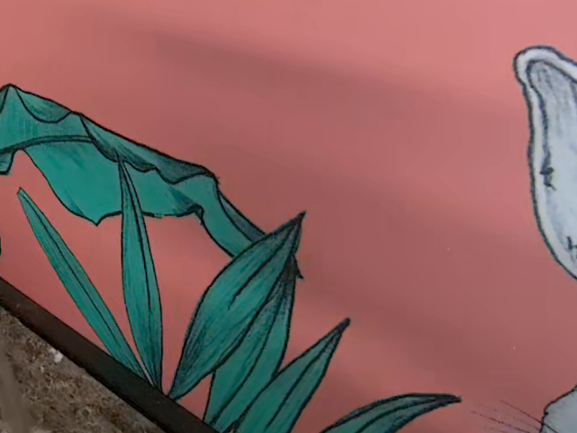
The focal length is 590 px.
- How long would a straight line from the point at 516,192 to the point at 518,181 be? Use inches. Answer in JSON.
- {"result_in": 0.2}
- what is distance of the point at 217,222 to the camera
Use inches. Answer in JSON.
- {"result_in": 15.2}
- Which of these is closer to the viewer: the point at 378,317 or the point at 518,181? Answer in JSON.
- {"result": "point at 518,181"}
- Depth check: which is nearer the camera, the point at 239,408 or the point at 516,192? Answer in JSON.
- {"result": "point at 516,192"}
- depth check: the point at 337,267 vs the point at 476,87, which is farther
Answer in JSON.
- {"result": "point at 337,267"}
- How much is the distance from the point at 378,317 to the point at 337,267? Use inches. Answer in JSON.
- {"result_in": 1.3}
